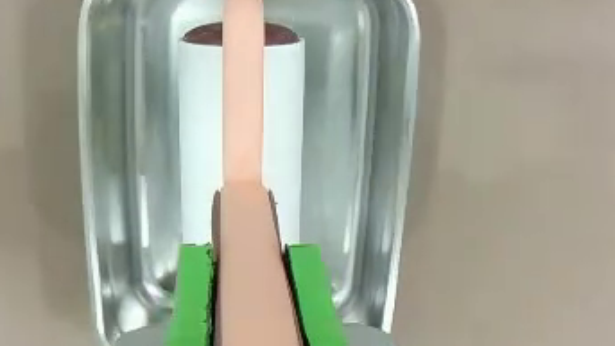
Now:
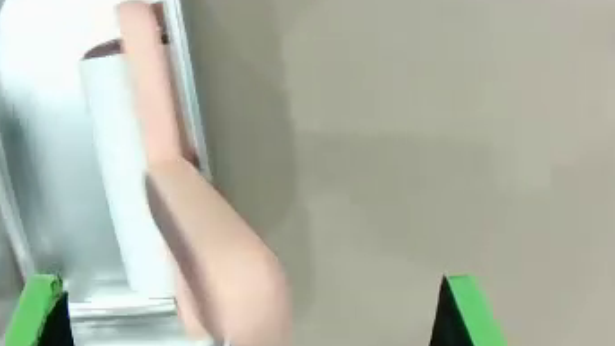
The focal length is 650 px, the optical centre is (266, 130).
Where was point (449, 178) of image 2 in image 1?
[550, 225]
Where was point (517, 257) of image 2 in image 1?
[584, 296]
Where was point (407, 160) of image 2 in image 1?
[522, 206]
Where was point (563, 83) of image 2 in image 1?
out of view
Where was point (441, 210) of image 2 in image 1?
[538, 251]
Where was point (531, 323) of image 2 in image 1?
out of view
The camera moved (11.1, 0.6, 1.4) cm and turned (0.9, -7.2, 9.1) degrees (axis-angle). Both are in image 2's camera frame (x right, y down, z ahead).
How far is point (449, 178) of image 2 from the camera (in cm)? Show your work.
In image 1: (550, 225)
Lens distortion: too large to triangulate
Depth ≈ 27.7 cm
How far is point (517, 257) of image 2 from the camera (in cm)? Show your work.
In image 1: (584, 296)
Lens distortion: too large to triangulate
Depth ≈ 28.1 cm
